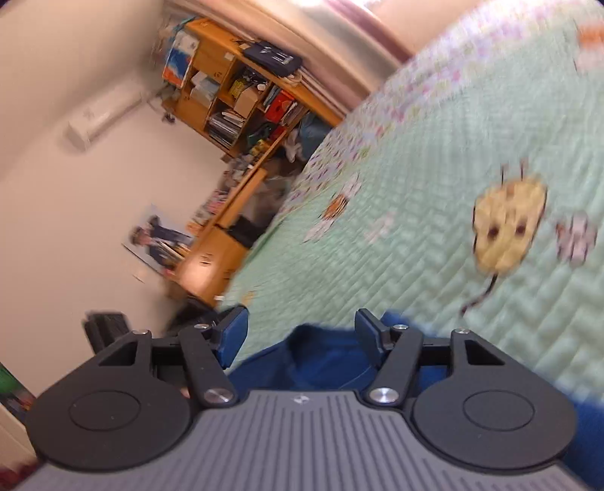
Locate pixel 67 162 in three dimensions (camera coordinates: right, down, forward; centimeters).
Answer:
(-195.8, -68.5, 165.8)

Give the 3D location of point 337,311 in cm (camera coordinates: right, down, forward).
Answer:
(3.9, 7.4, 31.4)

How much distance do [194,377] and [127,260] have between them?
2119 millimetres

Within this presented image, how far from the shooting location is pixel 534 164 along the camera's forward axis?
6.81 inches

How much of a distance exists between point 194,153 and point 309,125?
42.73 inches

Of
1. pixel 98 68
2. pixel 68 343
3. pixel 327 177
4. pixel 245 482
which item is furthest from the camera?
pixel 98 68

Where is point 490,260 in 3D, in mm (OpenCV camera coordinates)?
(136, 11, 172)

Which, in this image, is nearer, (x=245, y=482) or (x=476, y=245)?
(x=245, y=482)

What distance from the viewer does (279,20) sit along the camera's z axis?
64.11 inches

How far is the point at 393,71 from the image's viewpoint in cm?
165.7

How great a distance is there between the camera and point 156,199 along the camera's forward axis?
6.651 feet

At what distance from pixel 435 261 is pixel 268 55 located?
6.964 feet

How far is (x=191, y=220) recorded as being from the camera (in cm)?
213.3

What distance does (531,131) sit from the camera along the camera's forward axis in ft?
0.625

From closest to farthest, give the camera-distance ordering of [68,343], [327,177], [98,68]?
[327,177], [68,343], [98,68]

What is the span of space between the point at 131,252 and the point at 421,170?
6.666 feet

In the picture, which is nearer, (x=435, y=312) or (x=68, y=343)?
(x=435, y=312)

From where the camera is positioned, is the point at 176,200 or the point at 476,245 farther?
the point at 176,200

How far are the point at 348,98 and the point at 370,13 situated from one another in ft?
2.323

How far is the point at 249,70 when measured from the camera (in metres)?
1.909

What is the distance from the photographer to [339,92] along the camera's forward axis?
1.920 meters

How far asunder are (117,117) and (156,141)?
0.468m

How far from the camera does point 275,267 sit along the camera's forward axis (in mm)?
657
